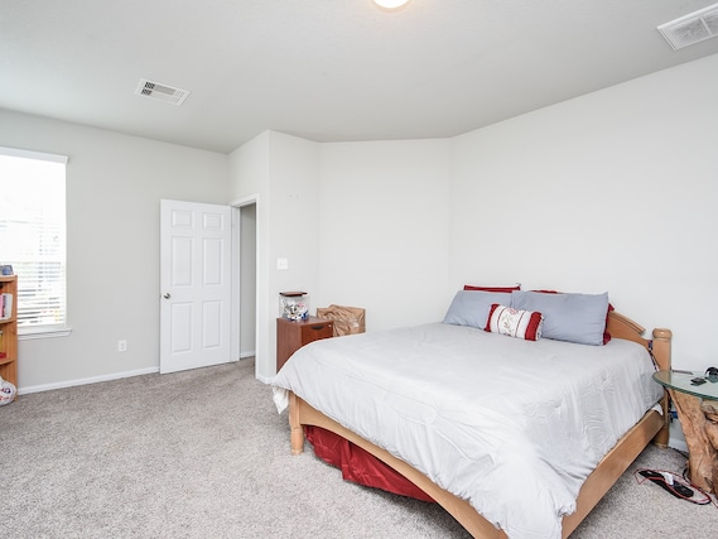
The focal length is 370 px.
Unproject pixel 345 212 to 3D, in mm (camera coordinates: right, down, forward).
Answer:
(-160, -645, 4179)

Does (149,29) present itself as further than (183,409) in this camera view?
No

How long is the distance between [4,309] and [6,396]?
2.40 ft

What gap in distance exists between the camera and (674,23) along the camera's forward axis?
207 centimetres

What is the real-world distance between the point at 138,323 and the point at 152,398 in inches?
41.9

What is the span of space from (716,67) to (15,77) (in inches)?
189

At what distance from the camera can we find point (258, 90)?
2903 millimetres

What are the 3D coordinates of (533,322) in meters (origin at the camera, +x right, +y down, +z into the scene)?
(1.24, 0.38, 2.63)

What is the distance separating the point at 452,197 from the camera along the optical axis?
3916 mm

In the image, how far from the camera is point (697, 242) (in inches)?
94.8

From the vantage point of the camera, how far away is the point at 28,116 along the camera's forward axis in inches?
133

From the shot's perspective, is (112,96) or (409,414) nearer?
(409,414)

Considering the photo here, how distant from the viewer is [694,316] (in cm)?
241

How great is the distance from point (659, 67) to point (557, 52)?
2.60 feet

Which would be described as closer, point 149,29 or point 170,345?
point 149,29

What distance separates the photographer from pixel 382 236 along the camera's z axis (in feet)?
13.5

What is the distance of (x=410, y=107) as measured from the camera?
3212 mm

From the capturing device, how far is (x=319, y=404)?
6.78ft

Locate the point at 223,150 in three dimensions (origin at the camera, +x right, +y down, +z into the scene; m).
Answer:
(-1.64, -1.44, 4.45)

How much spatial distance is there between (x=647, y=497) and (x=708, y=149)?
7.03 feet

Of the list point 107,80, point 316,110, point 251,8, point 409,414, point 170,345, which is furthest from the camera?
point 170,345

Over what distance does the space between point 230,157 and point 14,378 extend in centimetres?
307

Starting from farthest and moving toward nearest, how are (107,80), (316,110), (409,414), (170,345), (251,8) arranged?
(170,345) → (316,110) → (107,80) → (251,8) → (409,414)
